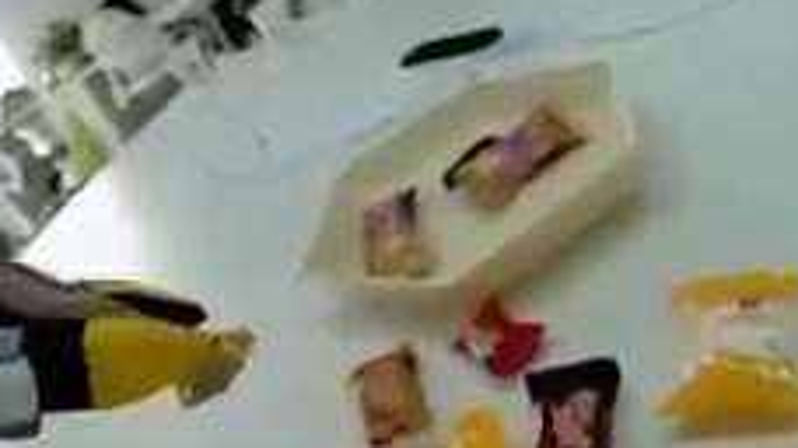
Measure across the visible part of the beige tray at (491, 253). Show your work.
Real span ≈ 19.4 cm
Edges: (335, 278), (620, 107)
Span in pixels = √((620 − 335)² + (278 − 107)²) = 332 px
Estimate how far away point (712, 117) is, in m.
0.400
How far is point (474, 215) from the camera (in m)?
0.424
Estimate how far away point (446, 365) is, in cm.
33.1
